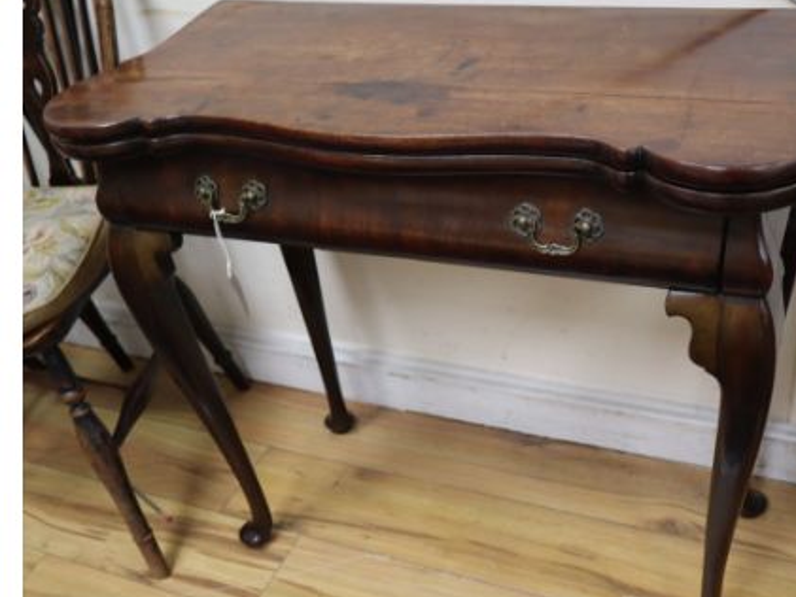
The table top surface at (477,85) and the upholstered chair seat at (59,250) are 0.7 metres apart.
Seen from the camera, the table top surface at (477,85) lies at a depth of 1.4 metres.
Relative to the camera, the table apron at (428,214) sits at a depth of 1.4 metres.
